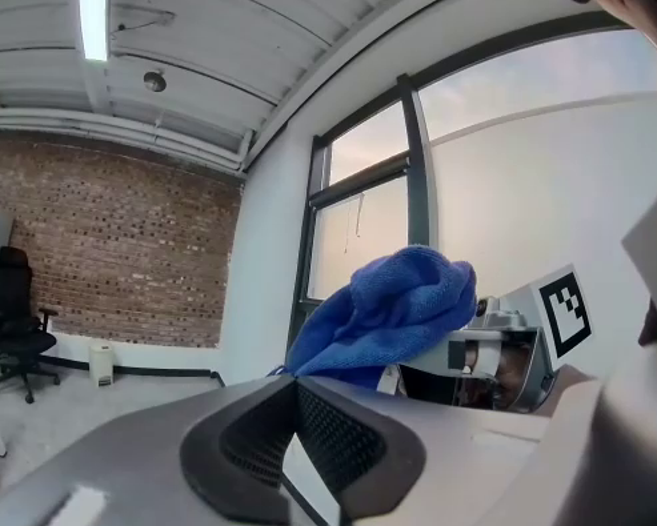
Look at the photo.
depth of the surface at (231, 144)
Measure in metres. Use a full sentence.
Answer: Relative to the camera, the surface at (231, 144) sits at a depth of 2.21m.
Seen from the camera, which is farther off, the surface at (141, 282) or the surface at (236, 141)? Use a full sentence.
Answer: Comparing the surface at (236, 141) and the surface at (141, 282), the more distant object is the surface at (236, 141).
Could you tell me how far apart the surface at (240, 236) and the surface at (231, 144) really are, in metres? Use a full sentence.
Answer: The actual distance between the surface at (240, 236) and the surface at (231, 144) is close to 1.27m.
